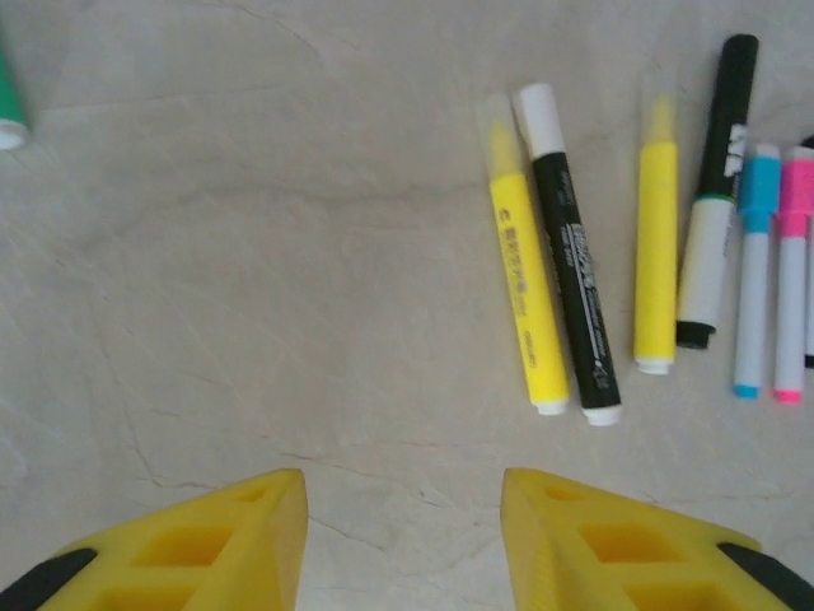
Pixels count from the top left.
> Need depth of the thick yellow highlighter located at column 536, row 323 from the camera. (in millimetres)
199mm
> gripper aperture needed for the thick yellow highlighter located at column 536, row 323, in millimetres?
16mm
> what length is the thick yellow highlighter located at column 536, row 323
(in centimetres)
14.1cm
